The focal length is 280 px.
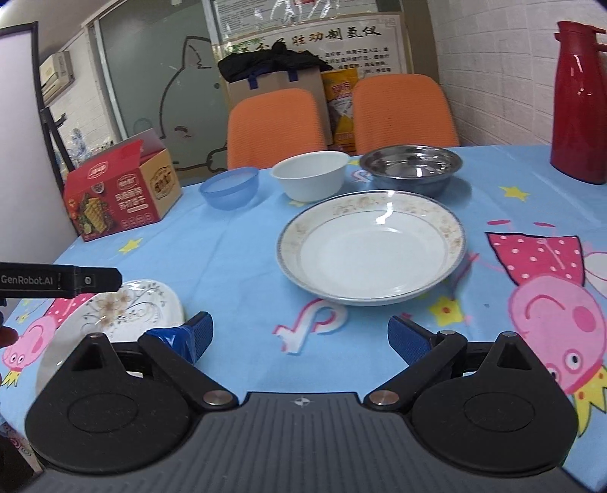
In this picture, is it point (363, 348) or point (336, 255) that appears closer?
point (363, 348)

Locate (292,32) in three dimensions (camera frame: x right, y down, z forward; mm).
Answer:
(-55, -1032, 1077)

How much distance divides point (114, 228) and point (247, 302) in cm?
39.2

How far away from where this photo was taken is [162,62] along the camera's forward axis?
120.4cm

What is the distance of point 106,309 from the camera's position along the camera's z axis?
0.801 ft

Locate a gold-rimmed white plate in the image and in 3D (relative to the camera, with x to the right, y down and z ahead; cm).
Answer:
(372,247), at (6.8, 0.0, 27.8)

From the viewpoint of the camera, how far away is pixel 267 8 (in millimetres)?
1005

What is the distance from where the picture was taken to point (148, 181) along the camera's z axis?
435 mm

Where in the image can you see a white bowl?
[311, 175]

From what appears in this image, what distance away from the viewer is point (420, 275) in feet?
0.739

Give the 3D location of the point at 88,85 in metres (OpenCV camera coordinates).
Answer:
(-1.452, -1.085, 1.249)

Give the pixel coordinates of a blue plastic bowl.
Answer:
(231, 188)

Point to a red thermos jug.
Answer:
[581, 102]

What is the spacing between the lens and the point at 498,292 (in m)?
0.193

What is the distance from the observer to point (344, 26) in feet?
3.389

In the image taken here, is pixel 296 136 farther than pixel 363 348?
Yes

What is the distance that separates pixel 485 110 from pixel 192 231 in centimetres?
101.3

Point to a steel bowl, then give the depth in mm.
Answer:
[412,165], 384 mm

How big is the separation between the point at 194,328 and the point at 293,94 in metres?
0.932

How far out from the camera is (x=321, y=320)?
0.218m

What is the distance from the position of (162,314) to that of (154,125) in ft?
5.370

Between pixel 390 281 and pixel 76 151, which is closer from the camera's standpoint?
pixel 390 281
